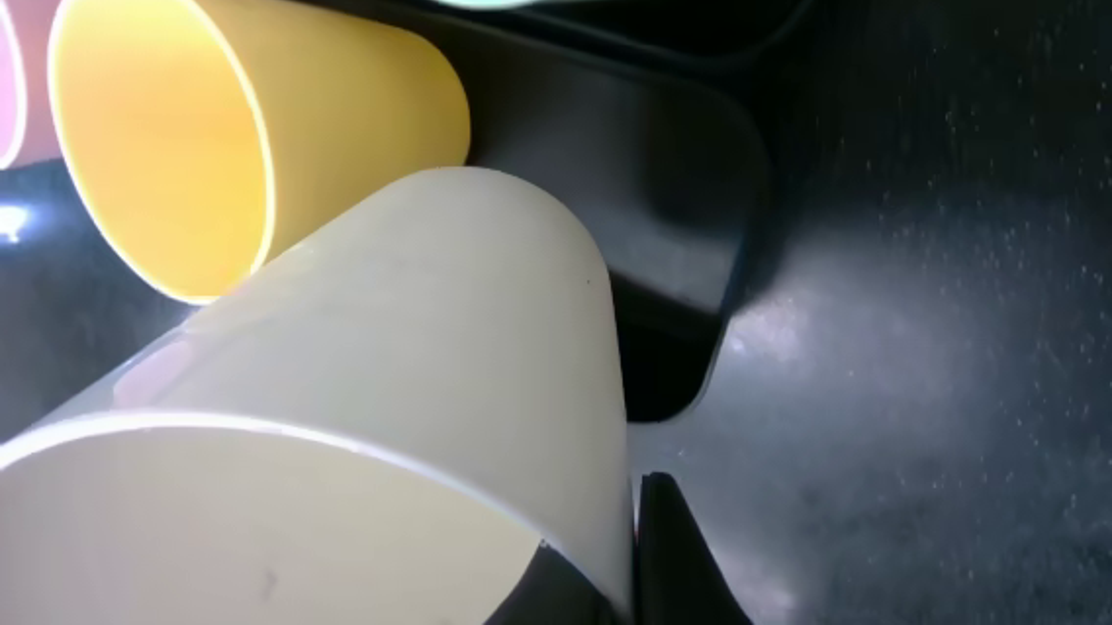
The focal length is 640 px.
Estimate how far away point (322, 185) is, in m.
0.142
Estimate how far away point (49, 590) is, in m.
0.084
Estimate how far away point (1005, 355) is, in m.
0.168
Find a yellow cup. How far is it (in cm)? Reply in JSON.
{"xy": [228, 142], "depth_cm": 17.7}
